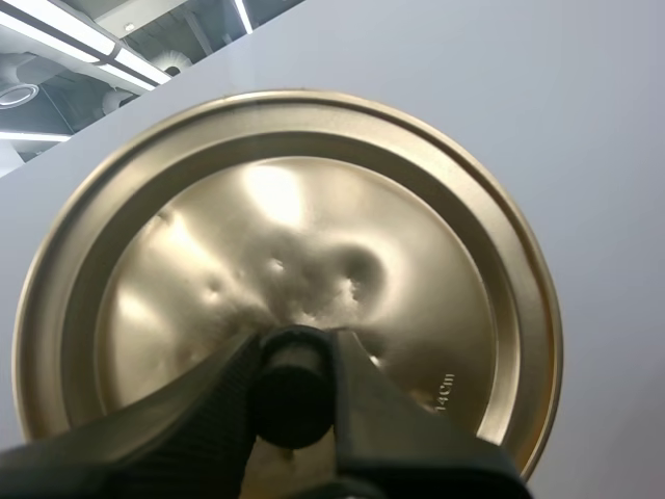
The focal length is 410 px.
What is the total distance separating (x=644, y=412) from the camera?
449mm

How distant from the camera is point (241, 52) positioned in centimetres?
40.0

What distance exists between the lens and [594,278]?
1.310ft

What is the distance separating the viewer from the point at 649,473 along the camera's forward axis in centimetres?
47.1

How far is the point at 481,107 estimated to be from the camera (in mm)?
391

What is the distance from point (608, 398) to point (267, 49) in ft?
1.70

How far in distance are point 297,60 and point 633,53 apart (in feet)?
1.08

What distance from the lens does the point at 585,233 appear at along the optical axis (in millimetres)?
392

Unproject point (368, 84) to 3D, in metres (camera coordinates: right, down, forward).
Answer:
(0.028, -0.160, 0.394)

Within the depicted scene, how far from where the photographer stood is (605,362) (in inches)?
16.77

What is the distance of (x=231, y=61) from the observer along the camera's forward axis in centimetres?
39.8

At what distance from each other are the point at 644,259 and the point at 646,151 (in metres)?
0.11

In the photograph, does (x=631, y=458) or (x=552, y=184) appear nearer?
(x=552, y=184)

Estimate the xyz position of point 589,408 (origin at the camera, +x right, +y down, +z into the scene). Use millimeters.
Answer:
(274, 176, 439)

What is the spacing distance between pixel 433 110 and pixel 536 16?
0.14m

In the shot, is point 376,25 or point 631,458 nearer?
point 376,25
